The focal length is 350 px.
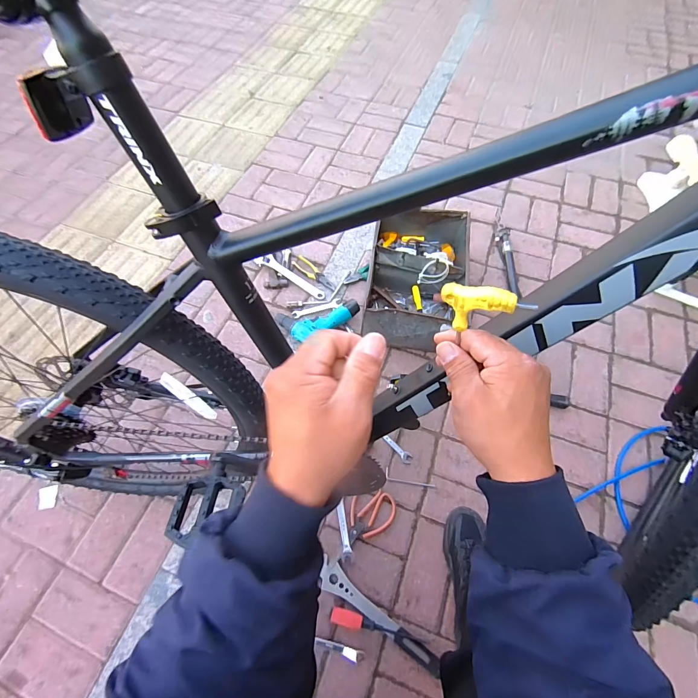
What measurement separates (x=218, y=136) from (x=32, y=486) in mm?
1348

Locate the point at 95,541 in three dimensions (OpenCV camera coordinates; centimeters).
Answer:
(-57.4, 43.5, 79.0)

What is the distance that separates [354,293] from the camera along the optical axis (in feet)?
3.604

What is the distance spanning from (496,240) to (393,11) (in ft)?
5.179

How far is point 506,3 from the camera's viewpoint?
6.182 feet

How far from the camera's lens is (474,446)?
0.915 feet

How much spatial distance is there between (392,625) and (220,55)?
2.286 metres

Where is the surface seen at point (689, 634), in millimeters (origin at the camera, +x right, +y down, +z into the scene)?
(682, 572, 699)

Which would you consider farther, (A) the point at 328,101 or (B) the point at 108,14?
(B) the point at 108,14

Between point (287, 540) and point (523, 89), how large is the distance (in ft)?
6.753

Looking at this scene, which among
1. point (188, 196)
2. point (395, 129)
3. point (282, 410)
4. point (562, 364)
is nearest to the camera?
point (282, 410)

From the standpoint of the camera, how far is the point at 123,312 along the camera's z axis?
0.378 meters

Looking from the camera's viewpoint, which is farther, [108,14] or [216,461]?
[108,14]

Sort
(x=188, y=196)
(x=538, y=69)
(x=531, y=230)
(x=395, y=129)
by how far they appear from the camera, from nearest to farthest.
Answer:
(x=188, y=196) < (x=531, y=230) < (x=395, y=129) < (x=538, y=69)

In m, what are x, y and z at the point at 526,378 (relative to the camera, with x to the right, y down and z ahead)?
(0.137, 0.023, 0.269)

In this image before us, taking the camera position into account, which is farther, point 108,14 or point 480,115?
point 108,14

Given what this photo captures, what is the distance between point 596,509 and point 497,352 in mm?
790

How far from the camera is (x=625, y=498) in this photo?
0.824 m

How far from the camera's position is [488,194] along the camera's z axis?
4.224 feet

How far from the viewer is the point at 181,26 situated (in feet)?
5.858

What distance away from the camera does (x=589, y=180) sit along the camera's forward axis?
1293mm

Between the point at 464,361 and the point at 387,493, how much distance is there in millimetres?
628

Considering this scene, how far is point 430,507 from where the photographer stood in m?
0.821
